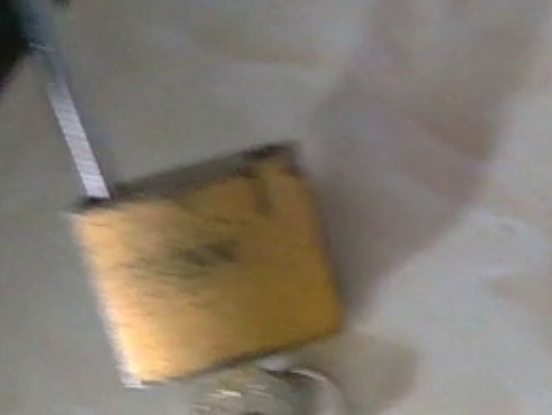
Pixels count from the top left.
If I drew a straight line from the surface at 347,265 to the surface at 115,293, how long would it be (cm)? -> distance from the surface at 347,265 to the surface at 115,293 is roughly 3.2cm
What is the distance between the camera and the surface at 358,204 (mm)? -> In this image, the depth of the surface at 358,204 is roughly 120mm.
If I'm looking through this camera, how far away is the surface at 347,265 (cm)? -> The z-distance from the camera to the surface at 347,265 is 11.9cm.
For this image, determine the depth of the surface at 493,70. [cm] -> In this image, the depth of the surface at 493,70 is roughly 11.3cm.
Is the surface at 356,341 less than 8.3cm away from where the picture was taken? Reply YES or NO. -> NO
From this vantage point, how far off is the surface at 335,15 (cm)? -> The depth of the surface at 335,15 is 12.3cm.
